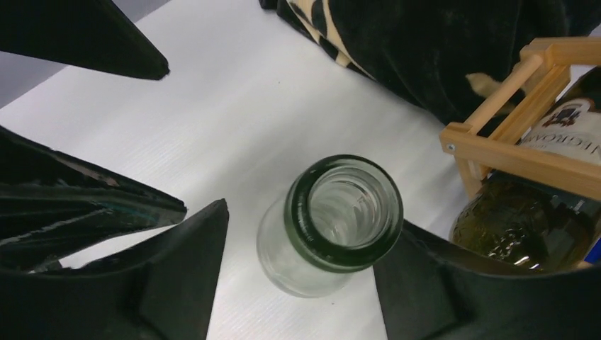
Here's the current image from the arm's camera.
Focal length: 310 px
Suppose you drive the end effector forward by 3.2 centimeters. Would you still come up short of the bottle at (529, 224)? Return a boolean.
false
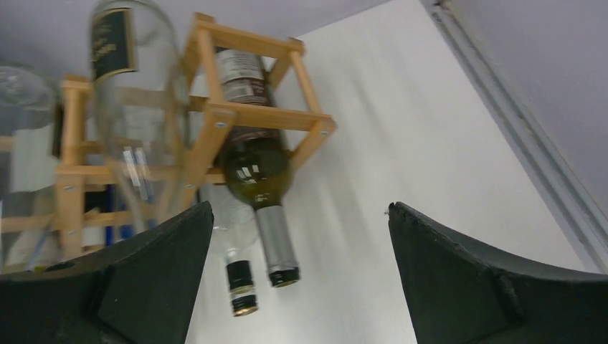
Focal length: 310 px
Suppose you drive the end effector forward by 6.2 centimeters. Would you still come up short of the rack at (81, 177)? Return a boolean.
true
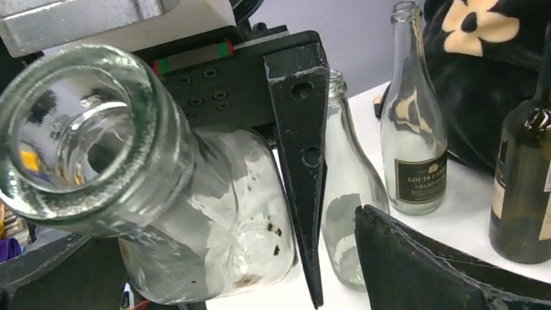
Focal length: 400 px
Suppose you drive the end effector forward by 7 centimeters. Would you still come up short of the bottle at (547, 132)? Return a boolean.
true
